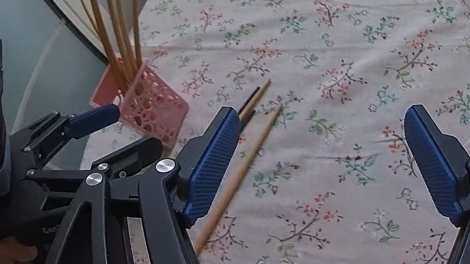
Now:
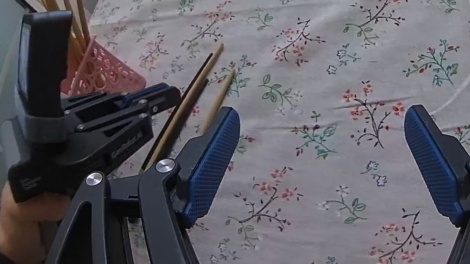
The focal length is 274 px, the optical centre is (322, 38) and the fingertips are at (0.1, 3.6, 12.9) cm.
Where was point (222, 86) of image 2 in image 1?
[270, 118]
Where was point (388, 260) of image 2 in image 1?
out of view
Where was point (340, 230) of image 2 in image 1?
[375, 248]
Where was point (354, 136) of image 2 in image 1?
[391, 166]
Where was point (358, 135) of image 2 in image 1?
[395, 166]
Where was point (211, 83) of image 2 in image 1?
[259, 114]
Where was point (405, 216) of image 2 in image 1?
[432, 236]
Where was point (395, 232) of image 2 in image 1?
[423, 250]
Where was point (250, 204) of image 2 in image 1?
[292, 225]
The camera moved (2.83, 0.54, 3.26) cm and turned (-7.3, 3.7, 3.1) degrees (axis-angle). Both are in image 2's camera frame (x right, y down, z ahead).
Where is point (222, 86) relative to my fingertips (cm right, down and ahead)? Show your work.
Same point in image 1: (270, 118)
Lens distortion: too large to triangulate
Depth ≈ 26.1 cm
Right of the camera ≈ -10.1 cm
Down from the camera ≈ 4.8 cm
Offset = (right, down, depth) - fingertips = (-10.1, 4.8, 26.1) - (0.1, 3.6, 12.9) = (-10.2, 1.2, 13.2) cm
Would the fingertips close on that exact spot? no
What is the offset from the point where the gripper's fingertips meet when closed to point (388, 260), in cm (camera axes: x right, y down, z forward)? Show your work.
Same point in image 1: out of view, so can't triangulate
Depth ≈ 15.5 cm
Right of the camera ≈ 5.1 cm
Down from the camera ≈ 17.1 cm
Offset = (right, down, depth) - fingertips = (5.1, 17.1, 15.5) - (0.1, 3.6, 12.9) = (5.0, 13.5, 2.6) cm
Would the fingertips close on that exact spot? no
